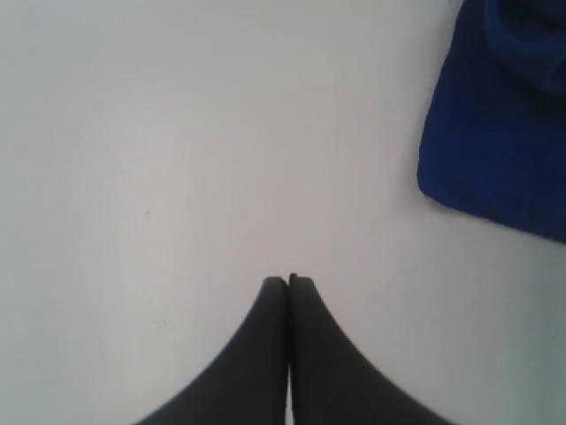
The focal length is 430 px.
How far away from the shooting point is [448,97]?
33.3 centimetres

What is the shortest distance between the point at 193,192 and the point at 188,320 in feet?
0.32

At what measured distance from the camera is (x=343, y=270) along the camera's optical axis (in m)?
0.33

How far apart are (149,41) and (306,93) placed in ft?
0.42

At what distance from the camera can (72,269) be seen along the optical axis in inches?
13.14

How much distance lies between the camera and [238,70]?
1.114 ft

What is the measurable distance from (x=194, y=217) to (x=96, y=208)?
0.07 metres

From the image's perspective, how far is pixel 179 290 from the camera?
1.088ft

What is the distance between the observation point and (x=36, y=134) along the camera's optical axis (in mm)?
340

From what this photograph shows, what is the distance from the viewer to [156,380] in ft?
1.08

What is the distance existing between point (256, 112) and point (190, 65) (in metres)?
0.06

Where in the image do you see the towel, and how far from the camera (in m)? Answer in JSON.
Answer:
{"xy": [495, 134], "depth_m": 0.329}

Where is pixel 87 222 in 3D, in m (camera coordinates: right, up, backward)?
(-0.149, -0.023, -0.336)

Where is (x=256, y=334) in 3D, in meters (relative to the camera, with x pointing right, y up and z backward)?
(-0.005, -0.028, -0.086)

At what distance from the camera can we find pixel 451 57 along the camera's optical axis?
33.5cm
